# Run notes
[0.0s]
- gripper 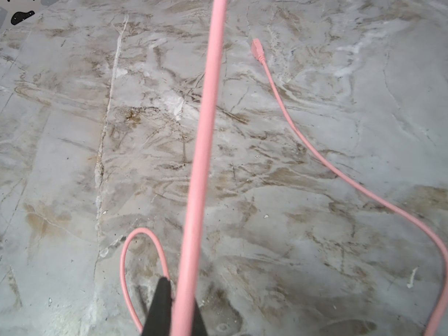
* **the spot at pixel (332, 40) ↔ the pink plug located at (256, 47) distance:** 9.9 cm
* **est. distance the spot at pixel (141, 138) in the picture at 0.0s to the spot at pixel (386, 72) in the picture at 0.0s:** 29.8 cm
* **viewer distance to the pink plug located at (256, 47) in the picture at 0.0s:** 34.1 cm
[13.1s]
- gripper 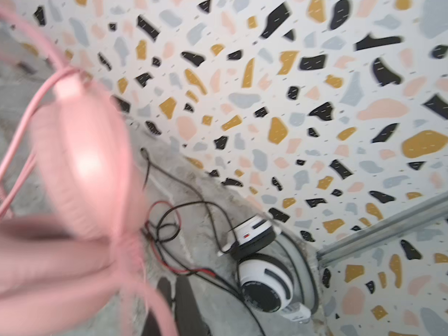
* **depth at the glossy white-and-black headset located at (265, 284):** 45.1 cm
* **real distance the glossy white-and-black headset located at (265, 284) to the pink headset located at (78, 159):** 40.3 cm
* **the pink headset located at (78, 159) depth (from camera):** 12.4 cm
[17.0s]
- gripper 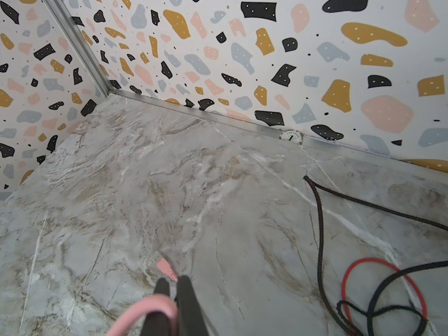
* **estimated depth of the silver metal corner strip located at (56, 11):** 52.9 cm
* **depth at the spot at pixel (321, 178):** 41.8 cm
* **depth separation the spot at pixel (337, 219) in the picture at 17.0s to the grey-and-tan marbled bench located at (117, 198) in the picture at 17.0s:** 8.1 cm
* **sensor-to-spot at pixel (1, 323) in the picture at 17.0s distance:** 35.5 cm
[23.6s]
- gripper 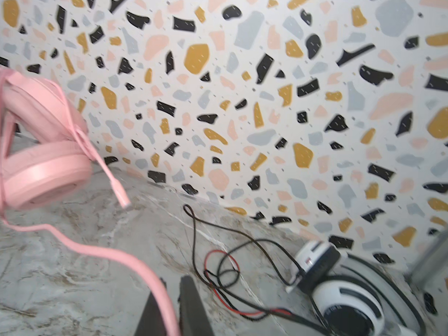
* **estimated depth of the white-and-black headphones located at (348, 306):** 44.4 cm
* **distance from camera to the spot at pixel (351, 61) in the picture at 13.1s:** 47.1 cm
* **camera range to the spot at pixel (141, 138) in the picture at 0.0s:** 27.1 cm
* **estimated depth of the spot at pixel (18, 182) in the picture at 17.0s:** 59.1 cm
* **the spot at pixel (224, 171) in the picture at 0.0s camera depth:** 25.8 cm
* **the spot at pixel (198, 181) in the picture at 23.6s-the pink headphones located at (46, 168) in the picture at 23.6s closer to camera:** The pink headphones located at (46, 168) in the picture at 23.6s
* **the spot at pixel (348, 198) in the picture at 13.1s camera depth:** 64.9 cm
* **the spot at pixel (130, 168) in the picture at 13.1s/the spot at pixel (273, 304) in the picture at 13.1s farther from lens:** The spot at pixel (273, 304) in the picture at 13.1s
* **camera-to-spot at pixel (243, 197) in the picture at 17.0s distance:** 41.9 cm
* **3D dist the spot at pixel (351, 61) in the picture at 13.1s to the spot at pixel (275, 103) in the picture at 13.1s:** 13.9 cm
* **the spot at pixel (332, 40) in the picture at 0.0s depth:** 35.4 cm
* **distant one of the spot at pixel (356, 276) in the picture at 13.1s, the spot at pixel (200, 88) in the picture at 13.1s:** The spot at pixel (356, 276) in the picture at 13.1s
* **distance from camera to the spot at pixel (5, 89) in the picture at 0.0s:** 29.5 cm
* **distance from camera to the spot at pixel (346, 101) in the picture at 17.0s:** 40.7 cm
